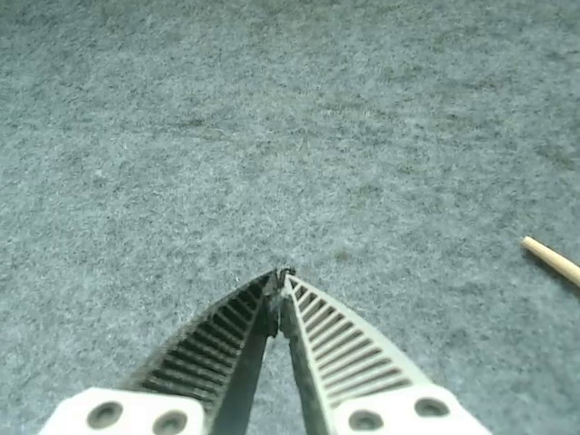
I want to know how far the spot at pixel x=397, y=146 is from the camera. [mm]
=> The camera sees the spot at pixel x=397, y=146 at a depth of 185 millimetres.
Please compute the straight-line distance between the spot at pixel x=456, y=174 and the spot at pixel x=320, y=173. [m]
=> Measured point to point, the spot at pixel x=456, y=174 and the spot at pixel x=320, y=173 are 0.058 metres apart.
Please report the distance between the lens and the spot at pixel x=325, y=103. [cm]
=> Looking through the camera, the spot at pixel x=325, y=103 is about 20.2 centimetres away.
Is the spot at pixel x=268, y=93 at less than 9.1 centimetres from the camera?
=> nope
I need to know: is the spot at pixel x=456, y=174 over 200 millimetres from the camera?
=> nope
